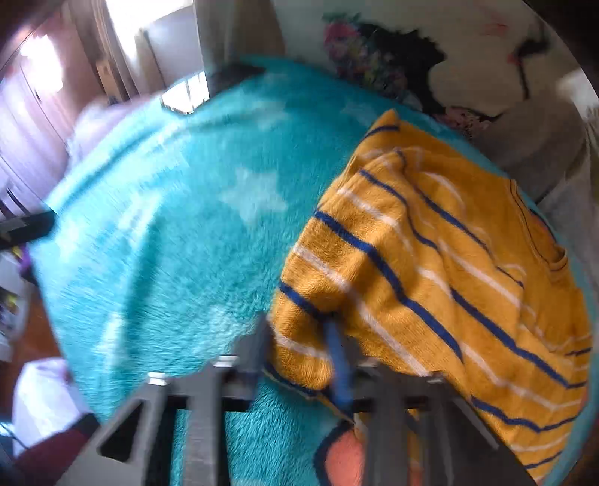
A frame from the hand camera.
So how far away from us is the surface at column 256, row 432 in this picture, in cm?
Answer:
It's roughly 10.0 cm from the lens.
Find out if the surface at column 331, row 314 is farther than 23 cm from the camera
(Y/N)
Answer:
N.
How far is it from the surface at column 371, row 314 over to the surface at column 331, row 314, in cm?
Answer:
It's about 1.9 cm.
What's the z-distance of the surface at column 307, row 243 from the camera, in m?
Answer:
The camera is 0.108 m from the surface at column 307, row 243.
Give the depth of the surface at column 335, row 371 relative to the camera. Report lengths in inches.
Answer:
Depth: 2.9 in.
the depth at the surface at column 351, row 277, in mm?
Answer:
100 mm from the camera.
